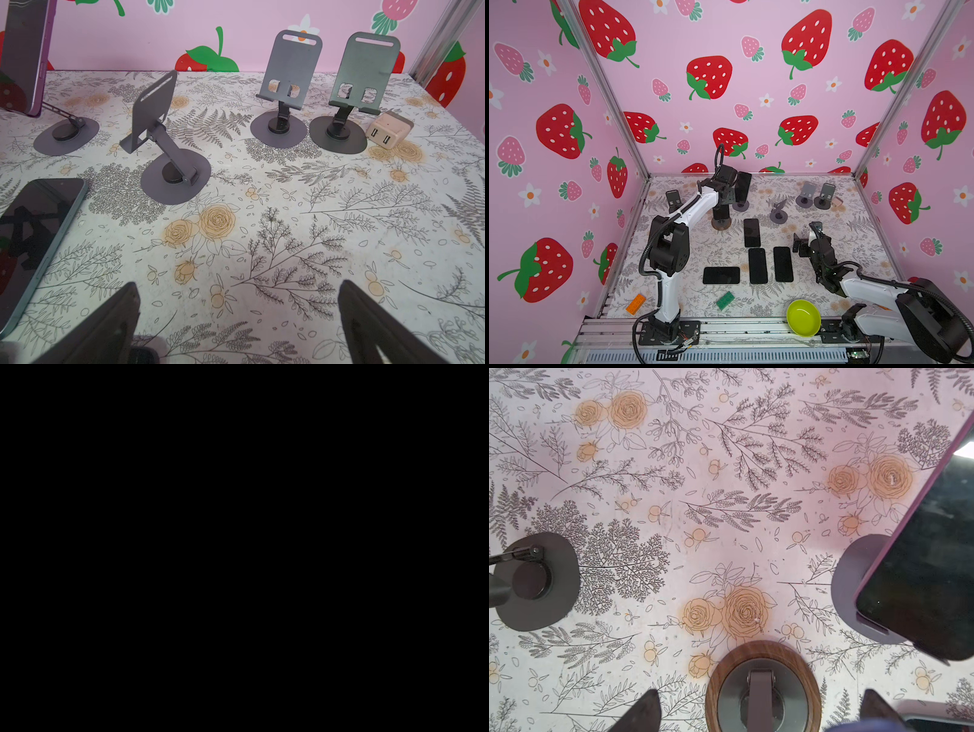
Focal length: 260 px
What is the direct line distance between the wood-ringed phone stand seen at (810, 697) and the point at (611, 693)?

169 millimeters

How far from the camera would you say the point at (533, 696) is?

244 millimeters

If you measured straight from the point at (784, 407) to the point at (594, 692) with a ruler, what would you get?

296 millimeters

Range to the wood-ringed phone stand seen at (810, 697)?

195 millimeters

